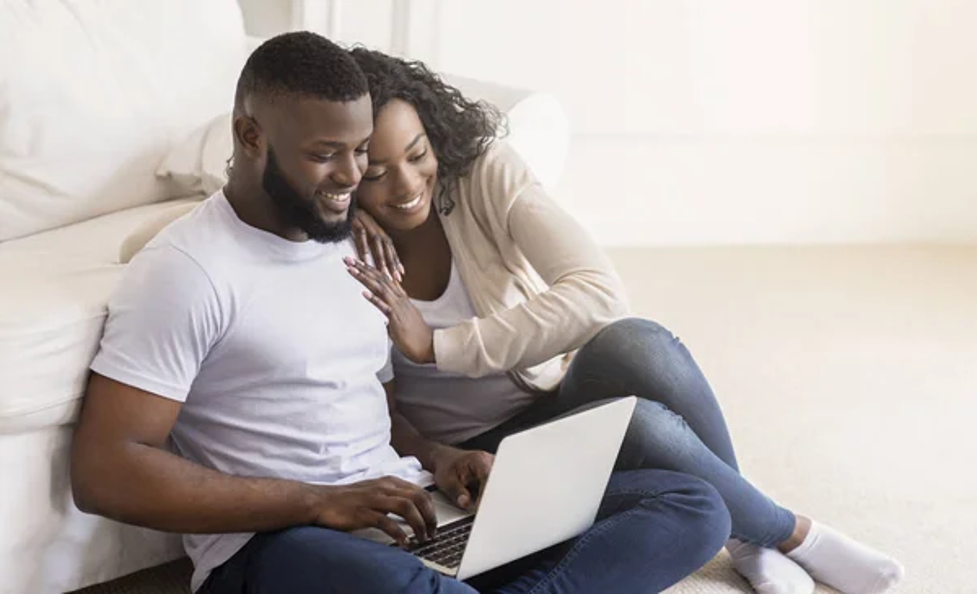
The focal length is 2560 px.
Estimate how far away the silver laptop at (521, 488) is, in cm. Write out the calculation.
Endpoints: (411, 553), (635, 399)
Physical size ≈ 32.1 cm
Apparent size = sqrt((635 - 411)^2 + (553 - 399)^2) = 272 px
Depth = focal length * physical size / apparent size = 2560 * 32.1 / 272 = 302.1 cm
